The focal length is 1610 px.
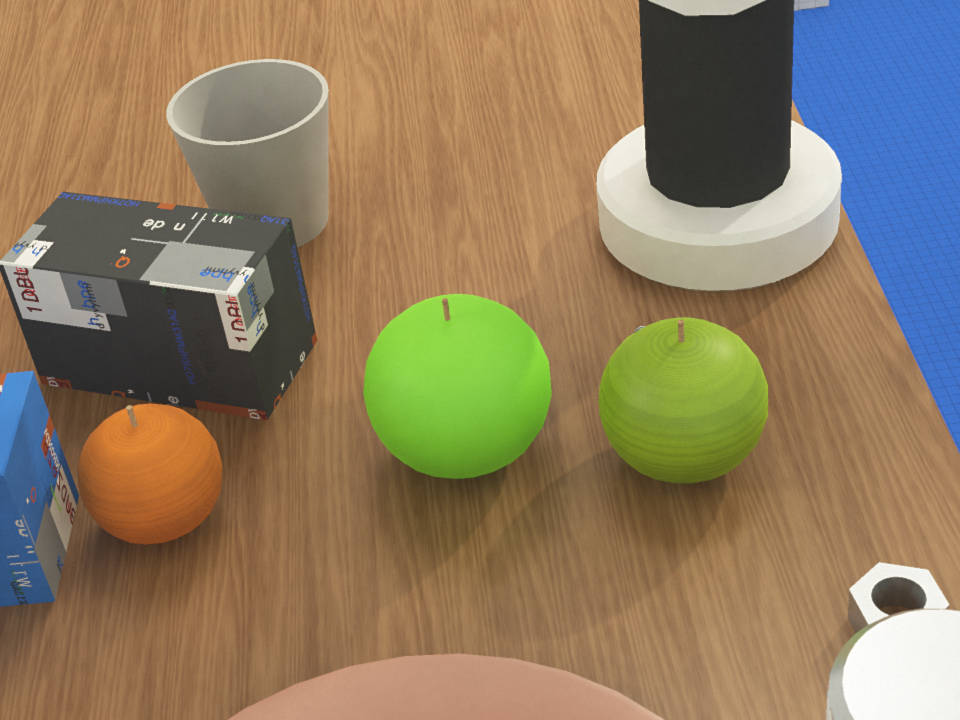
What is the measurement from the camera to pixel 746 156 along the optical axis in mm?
771

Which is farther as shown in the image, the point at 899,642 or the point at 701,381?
the point at 701,381

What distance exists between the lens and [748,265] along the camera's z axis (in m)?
0.78

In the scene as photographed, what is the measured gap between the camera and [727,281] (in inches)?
30.88

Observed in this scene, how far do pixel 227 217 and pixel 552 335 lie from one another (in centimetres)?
16.5

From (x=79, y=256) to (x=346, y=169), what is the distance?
0.21 meters

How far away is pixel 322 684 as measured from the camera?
0.61 meters

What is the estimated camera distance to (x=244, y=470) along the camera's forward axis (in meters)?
0.73

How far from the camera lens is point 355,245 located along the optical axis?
0.86 m

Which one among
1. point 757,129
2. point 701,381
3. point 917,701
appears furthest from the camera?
point 757,129

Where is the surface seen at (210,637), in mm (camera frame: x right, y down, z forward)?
(-110, 113, 655)

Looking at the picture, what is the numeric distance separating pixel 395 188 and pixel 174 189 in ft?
0.42

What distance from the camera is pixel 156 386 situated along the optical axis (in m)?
0.76

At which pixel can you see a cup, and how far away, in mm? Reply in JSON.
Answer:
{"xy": [263, 163], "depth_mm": 810}

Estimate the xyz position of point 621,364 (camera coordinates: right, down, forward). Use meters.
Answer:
(0.059, 0.002, 0.670)

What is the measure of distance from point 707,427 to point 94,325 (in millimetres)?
292

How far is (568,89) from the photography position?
956mm

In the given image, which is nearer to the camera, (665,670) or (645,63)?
(665,670)
